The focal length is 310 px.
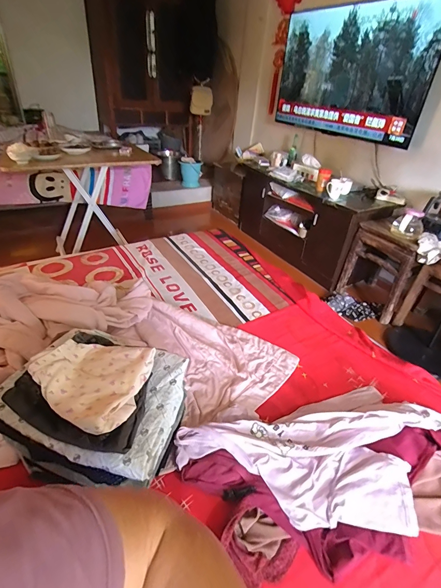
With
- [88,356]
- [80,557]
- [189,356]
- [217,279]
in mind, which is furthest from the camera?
[217,279]

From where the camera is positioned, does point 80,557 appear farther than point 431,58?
No

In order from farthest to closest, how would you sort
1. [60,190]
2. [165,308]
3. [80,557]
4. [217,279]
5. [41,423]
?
[60,190], [217,279], [165,308], [41,423], [80,557]

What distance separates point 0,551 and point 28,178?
2.709m

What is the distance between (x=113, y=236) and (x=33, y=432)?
7.133ft

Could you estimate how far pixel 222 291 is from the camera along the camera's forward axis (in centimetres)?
125.2

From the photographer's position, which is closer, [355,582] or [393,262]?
[355,582]

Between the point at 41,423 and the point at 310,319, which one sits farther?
the point at 310,319

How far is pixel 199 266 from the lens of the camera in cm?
141.6

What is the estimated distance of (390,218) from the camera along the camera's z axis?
2.212 metres

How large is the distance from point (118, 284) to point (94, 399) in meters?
0.773

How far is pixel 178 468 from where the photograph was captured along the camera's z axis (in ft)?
2.118

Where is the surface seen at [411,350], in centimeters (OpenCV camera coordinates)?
(115.2, 33.8, 189.3)

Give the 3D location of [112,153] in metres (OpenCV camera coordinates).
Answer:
(-0.721, -0.936, 2.101)

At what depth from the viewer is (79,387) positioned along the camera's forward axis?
53.8 cm

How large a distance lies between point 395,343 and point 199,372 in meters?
1.564

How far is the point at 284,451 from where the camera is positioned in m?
0.661

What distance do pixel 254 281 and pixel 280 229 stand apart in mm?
1592

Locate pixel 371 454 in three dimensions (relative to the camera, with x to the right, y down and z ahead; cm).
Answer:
(32.6, 34.6, 67.7)

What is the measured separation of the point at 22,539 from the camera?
17.5 cm

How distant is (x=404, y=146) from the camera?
2.099 metres

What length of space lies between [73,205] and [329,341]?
7.407 feet

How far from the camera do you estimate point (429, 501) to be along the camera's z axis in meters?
0.636
